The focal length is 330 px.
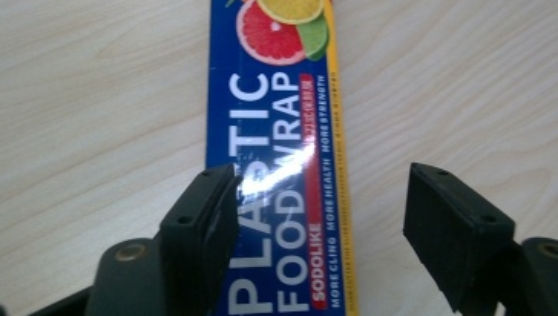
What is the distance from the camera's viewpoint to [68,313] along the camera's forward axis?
0.201 ft

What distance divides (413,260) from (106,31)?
19.9 centimetres

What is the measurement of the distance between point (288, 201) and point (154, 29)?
121 millimetres

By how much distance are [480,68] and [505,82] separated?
1.8cm

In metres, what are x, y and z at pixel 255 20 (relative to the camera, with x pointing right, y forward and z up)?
(-0.011, 0.160, 0.065)

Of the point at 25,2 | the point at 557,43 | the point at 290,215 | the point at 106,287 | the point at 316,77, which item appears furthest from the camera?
the point at 557,43

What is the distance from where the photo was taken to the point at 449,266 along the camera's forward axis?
77 mm

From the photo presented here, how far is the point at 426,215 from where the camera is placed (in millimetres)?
87

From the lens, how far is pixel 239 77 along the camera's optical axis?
5.93 inches

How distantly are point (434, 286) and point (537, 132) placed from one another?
0.119 m

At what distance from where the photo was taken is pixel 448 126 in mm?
192

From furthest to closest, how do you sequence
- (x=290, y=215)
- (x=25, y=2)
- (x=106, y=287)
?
(x=25, y=2) > (x=290, y=215) > (x=106, y=287)

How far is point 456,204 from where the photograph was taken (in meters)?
0.074

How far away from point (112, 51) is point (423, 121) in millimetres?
174

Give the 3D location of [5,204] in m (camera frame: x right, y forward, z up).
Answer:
(-0.121, 0.150, -0.021)

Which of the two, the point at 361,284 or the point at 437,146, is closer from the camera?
the point at 361,284

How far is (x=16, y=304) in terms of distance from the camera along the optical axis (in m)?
0.141

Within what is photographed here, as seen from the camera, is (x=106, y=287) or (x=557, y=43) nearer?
(x=106, y=287)

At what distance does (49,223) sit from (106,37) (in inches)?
3.79

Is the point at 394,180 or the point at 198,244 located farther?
the point at 394,180

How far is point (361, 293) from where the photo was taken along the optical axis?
0.160m

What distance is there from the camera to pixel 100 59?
17.3 cm

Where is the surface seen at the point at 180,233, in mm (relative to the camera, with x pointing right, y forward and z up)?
(-20, 67, -15)
